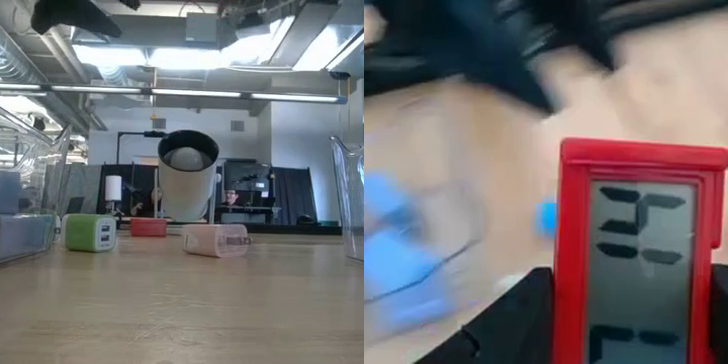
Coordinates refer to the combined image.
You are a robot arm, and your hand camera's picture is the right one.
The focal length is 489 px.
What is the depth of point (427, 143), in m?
0.546
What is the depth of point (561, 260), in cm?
9.8
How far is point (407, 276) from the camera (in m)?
0.387
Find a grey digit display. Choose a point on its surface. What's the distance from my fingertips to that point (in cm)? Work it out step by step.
Where the fingertips would meet: at (635, 289), depth ~ 10.9 cm
Grey digit display: at (638, 300), depth ~ 9.8 cm
Ahead = object depth - fingertip depth = 9.8 - 10.9 = -1.1 cm
Right of the fingertips ~ 0.0 cm
Down from the fingertips ~ 0.0 cm
Total distance = sqrt(ahead**2 + right**2 + down**2) = sqrt((-1.1)**2 + 0.0**2 + 0.0**2) = 1.1 cm
